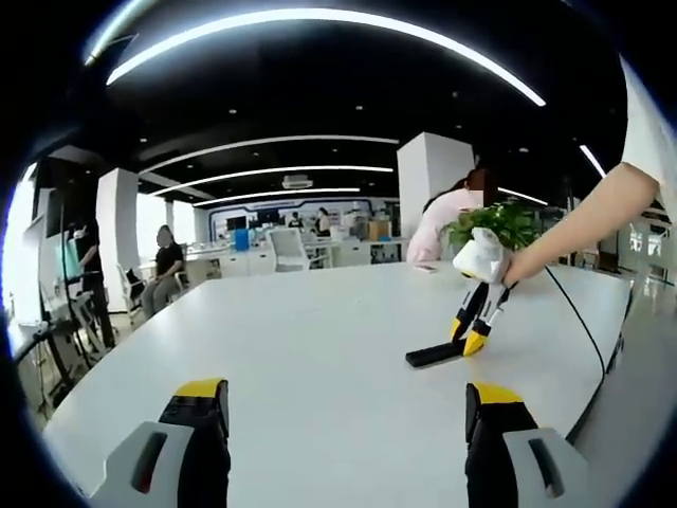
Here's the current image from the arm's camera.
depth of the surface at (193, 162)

The picture puts the surface at (193, 162) at a depth of 3.04 meters.

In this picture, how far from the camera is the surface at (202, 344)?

The camera is separated from the surface at (202, 344) by 0.39 meters.

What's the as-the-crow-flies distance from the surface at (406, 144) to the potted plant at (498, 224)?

The estimated distance from the potted plant at (498, 224) to the surface at (406, 144) is 3.32 meters.

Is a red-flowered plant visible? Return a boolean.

False

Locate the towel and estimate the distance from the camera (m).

The camera can't see the towel from here.

